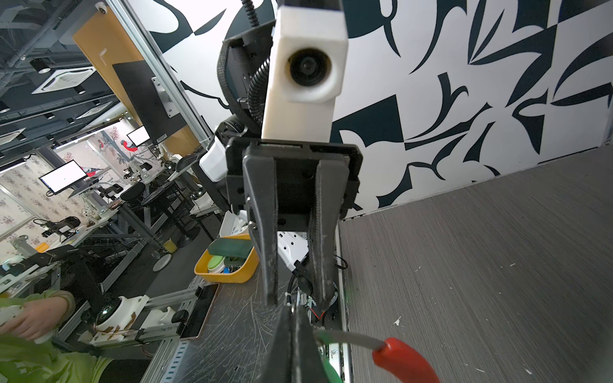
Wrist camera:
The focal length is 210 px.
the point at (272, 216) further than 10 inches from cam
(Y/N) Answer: N
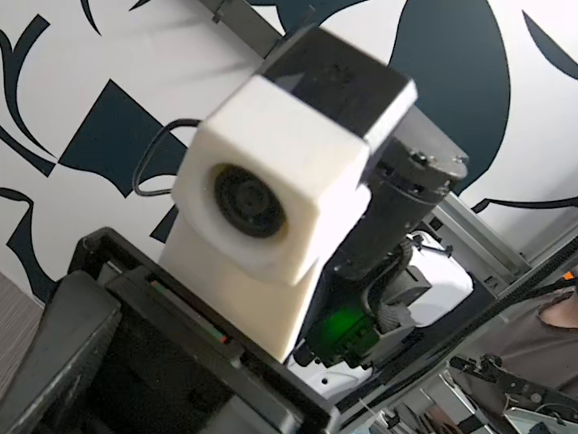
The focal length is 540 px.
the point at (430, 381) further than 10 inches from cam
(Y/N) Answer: Y
